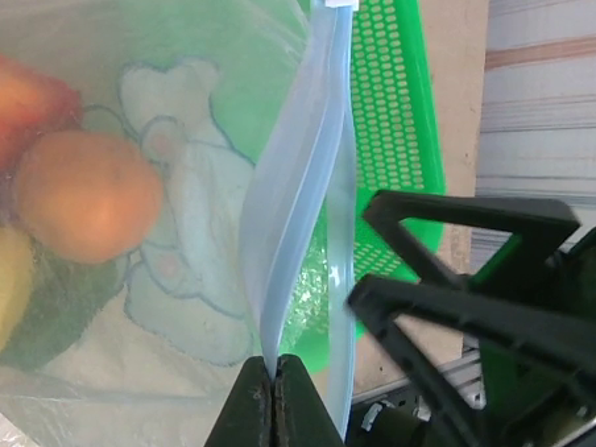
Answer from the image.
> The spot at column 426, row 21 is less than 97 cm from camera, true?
yep
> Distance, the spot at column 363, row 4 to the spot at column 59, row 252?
The Euclidean distance from the spot at column 363, row 4 to the spot at column 59, row 252 measures 34.6 cm.
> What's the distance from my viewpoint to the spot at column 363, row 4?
The camera is separated from the spot at column 363, row 4 by 45.9 cm.
